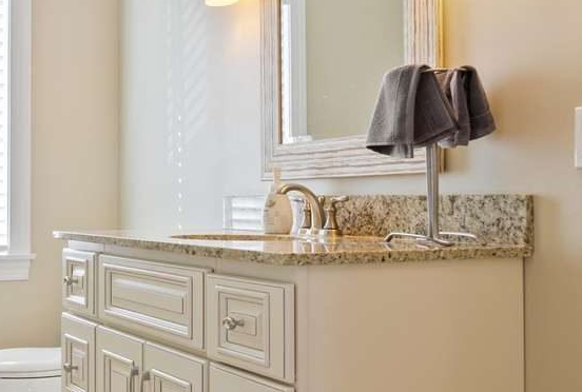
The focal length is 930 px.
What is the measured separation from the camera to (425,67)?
186cm

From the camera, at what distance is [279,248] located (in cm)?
177

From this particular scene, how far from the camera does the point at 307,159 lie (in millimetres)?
2492

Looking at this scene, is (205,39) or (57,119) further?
(57,119)

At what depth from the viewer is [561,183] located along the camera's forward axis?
1.78 m

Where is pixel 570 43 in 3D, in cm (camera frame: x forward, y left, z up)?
(176, -51, 28)

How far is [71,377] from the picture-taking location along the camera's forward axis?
265 centimetres

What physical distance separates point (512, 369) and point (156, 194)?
6.12 ft

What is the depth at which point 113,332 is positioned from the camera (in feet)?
7.78

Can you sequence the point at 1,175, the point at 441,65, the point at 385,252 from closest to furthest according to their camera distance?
the point at 385,252
the point at 441,65
the point at 1,175

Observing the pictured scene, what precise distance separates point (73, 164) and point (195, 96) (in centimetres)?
78

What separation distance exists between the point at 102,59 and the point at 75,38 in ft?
0.46

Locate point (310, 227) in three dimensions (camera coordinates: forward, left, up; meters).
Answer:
(2.36, -0.05, -0.08)

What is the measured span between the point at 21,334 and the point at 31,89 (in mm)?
952

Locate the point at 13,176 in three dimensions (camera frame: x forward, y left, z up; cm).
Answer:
(350, 106, 7)

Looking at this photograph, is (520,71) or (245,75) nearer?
(520,71)

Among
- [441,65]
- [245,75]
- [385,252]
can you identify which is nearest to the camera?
[385,252]

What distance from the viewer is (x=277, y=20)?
8.68 ft

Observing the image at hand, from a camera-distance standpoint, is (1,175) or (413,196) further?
(1,175)

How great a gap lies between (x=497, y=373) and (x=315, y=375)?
1.34ft

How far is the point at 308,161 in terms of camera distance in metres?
2.49

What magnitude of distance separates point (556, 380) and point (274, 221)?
870mm

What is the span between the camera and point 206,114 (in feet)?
10.0
